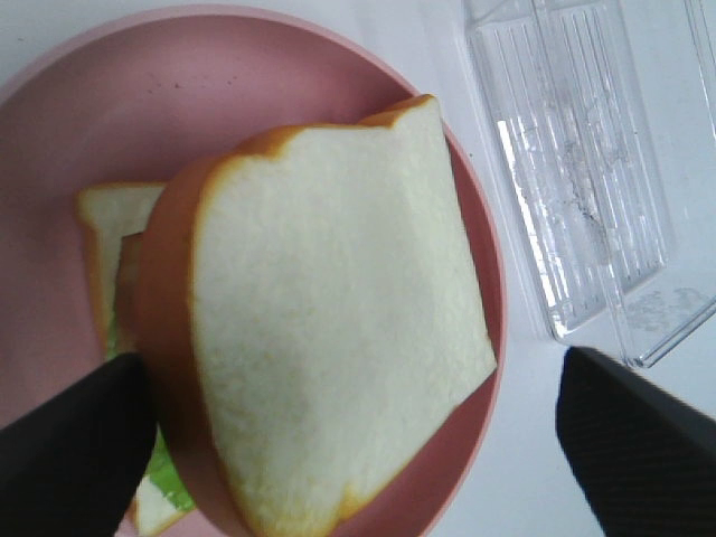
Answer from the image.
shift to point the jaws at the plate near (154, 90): left: 6.5 cm and up: 5.5 cm
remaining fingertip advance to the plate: 8.9 cm
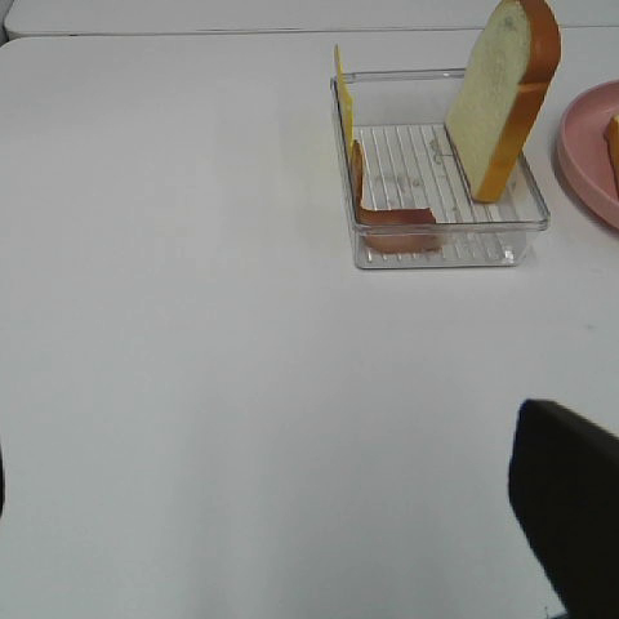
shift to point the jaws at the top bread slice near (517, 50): right: 18.6 cm and up: 6.4 cm
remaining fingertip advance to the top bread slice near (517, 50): 36.6 cm
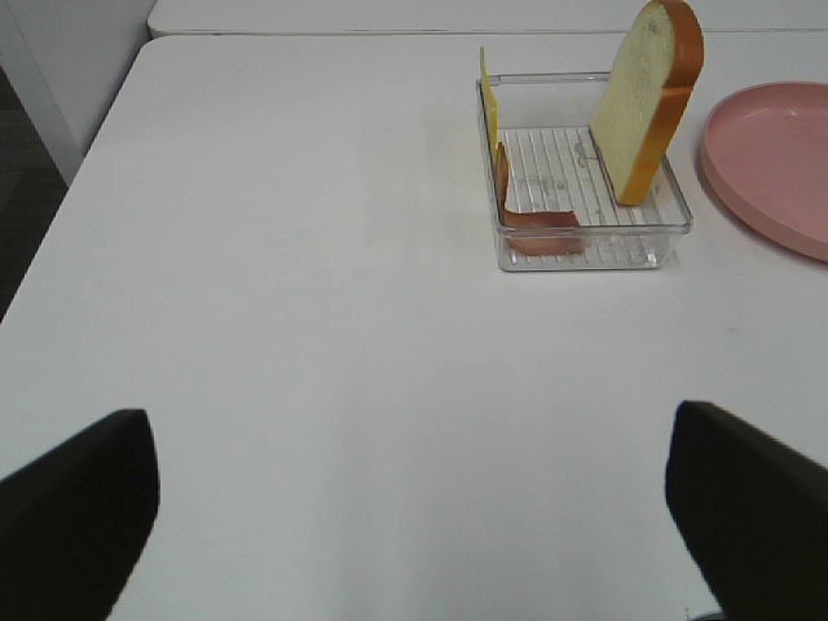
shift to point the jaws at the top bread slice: right: 17.7 cm and up: 5.3 cm
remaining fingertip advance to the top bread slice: 37.2 cm
